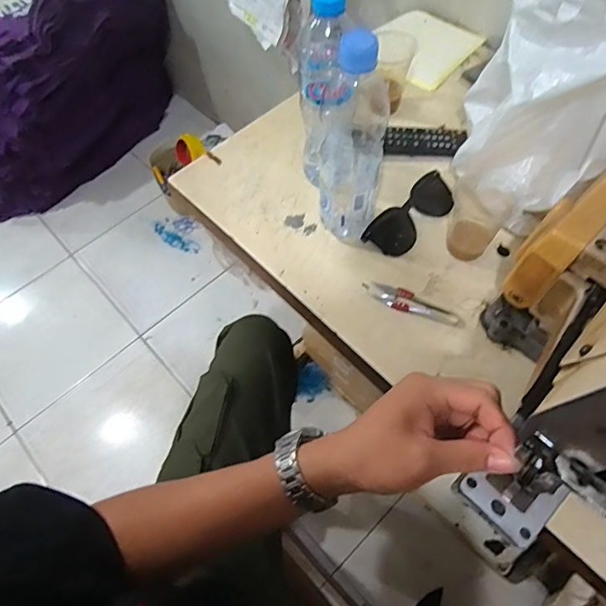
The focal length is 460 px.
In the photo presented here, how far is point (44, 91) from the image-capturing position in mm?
1219

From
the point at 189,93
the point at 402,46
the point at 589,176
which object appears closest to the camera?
the point at 589,176

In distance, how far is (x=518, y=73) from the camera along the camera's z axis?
47.5cm

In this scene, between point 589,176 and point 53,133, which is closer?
point 589,176

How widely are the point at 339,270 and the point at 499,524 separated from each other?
320 mm

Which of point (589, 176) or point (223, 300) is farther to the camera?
point (223, 300)

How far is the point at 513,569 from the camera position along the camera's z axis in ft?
3.209

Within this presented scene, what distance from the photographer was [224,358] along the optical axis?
0.675 meters

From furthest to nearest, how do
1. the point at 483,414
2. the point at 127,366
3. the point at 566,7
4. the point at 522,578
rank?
1. the point at 127,366
2. the point at 522,578
3. the point at 566,7
4. the point at 483,414

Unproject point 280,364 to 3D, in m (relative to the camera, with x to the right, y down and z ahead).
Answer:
(-0.034, 0.093, 0.701)

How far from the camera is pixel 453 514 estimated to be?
1039mm

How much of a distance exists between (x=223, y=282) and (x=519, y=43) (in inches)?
40.58

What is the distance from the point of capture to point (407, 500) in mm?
1074

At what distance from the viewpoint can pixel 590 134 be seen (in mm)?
500

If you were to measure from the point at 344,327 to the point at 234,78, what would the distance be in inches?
52.98

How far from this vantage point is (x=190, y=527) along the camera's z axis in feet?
1.232

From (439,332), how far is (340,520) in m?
0.715

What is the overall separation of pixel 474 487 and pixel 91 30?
1.429 meters

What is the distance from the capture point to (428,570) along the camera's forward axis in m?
1.018

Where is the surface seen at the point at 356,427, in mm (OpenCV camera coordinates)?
(39, 91, 337)

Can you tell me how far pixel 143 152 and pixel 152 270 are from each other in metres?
0.489

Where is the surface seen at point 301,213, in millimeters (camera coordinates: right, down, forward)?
(-2, -117, 601)

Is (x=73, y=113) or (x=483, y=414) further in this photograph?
(x=73, y=113)
